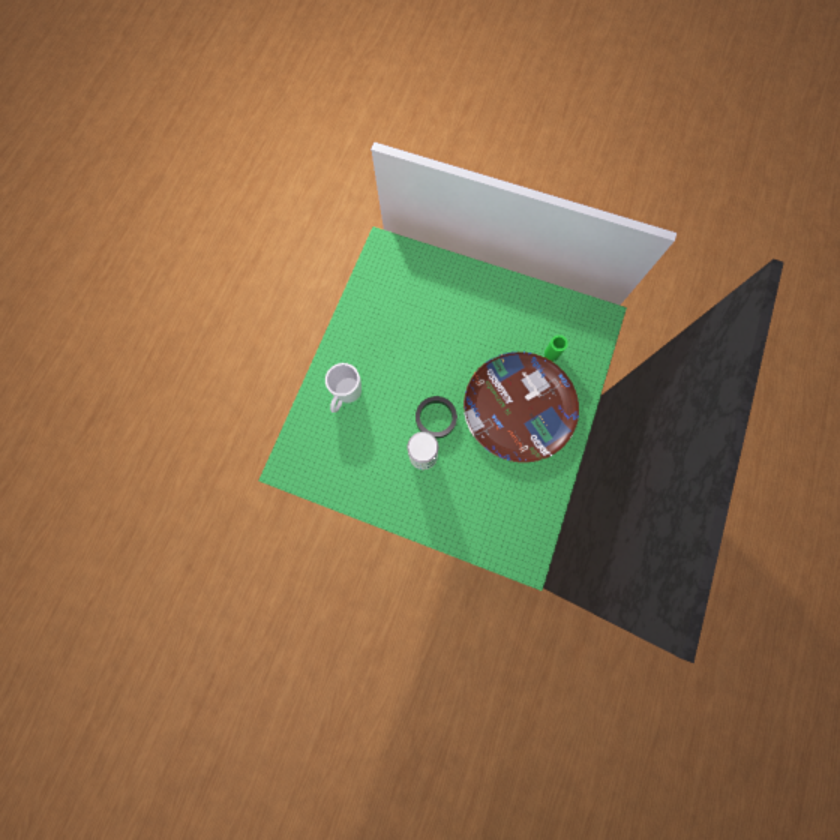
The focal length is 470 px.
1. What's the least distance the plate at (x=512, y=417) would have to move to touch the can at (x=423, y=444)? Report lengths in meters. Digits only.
0.089
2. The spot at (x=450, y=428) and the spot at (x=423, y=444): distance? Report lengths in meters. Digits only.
0.129
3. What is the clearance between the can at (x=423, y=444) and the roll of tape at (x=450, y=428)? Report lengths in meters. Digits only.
0.013
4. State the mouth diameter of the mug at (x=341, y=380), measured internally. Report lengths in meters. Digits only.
0.070
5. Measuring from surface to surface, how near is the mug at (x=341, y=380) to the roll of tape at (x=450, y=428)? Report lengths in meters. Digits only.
0.139
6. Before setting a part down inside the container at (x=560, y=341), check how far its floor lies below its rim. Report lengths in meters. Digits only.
0.065
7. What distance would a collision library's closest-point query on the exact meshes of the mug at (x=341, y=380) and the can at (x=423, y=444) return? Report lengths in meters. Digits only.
0.173
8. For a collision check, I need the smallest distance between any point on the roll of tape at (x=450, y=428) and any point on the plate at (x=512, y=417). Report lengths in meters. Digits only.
0.017
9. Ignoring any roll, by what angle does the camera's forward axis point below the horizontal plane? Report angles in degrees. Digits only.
77
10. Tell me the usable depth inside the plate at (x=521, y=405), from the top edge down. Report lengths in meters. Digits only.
0.020
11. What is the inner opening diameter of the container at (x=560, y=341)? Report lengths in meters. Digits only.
0.030
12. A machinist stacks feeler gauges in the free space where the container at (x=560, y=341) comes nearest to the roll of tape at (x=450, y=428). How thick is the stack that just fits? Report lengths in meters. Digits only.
0.259
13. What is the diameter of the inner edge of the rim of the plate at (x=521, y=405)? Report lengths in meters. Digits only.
0.264
